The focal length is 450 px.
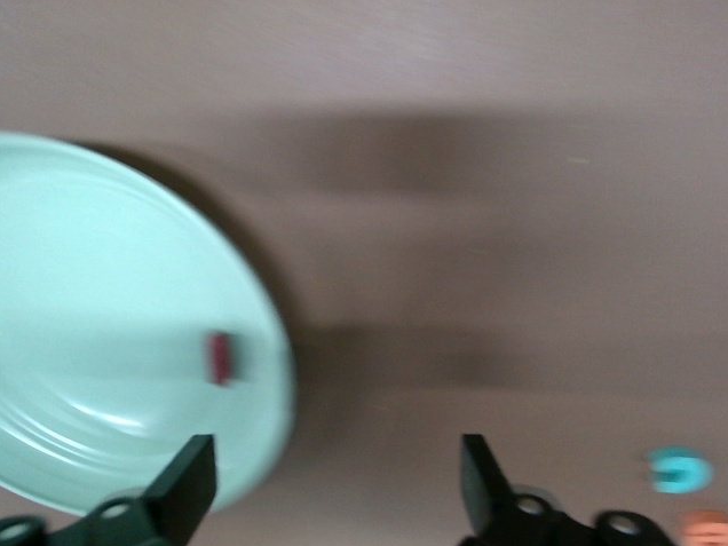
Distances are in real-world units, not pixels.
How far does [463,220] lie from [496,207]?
14mm

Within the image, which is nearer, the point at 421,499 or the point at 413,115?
the point at 413,115

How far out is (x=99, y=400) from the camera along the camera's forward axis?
0.228m

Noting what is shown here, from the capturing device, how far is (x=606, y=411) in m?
0.214

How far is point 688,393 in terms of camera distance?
0.207 meters

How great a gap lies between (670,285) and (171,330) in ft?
0.738

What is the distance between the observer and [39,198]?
0.608 feet

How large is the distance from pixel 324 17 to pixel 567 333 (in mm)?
166

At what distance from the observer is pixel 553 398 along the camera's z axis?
0.702 ft

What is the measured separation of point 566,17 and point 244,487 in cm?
24.2

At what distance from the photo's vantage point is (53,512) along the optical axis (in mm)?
268

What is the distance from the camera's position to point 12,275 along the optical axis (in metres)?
0.204

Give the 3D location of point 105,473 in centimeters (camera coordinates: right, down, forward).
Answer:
(-14.0, 10.9, 23.8)

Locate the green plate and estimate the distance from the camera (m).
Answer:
[113,331], 0.212 m

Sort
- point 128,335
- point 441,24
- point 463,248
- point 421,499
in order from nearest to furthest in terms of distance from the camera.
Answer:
point 441,24, point 463,248, point 128,335, point 421,499

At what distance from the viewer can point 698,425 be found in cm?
21.3

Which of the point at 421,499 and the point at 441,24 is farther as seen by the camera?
the point at 421,499

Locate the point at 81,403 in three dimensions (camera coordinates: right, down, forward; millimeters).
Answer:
(-147, 68, 229)
